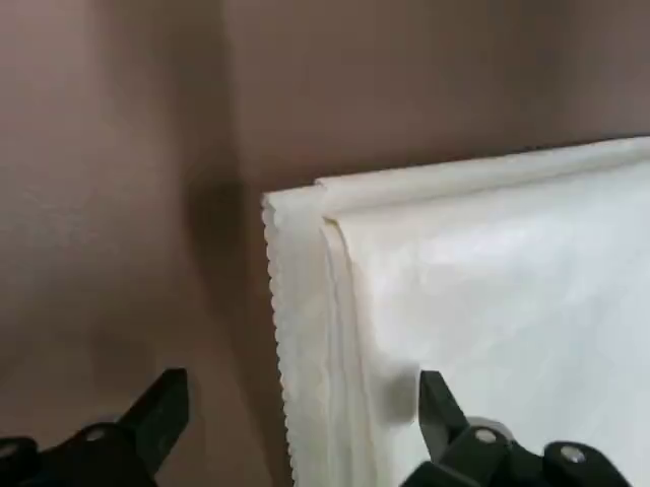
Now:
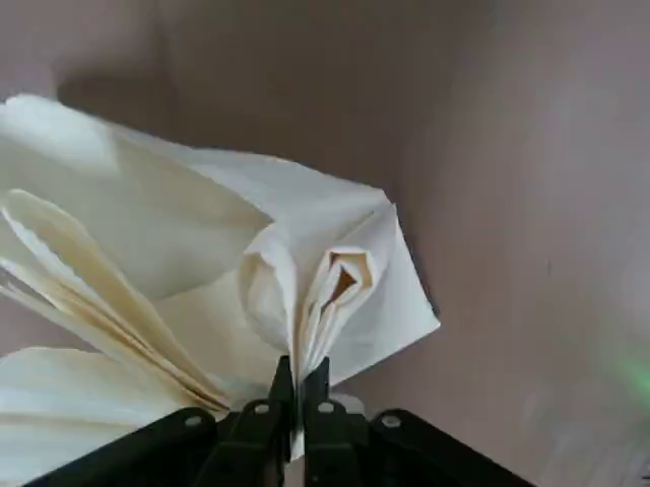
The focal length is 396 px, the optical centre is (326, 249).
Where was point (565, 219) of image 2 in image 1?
out of view
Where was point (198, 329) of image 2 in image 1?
out of view
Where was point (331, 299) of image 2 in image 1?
moved
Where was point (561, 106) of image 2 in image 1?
out of view
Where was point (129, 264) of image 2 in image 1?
out of view
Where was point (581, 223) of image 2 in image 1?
out of view
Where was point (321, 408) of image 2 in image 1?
on the gripper
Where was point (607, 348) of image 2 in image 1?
out of view
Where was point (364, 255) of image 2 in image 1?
moved
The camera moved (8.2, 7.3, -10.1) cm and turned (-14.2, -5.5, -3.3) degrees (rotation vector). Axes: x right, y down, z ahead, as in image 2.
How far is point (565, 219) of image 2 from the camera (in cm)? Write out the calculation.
Match in image 1: out of view, so can't triangulate
Estimated depth ≈ 37.3 cm
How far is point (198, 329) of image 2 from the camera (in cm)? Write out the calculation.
Match in image 1: out of view, so can't triangulate
Estimated depth ≈ 22.9 cm
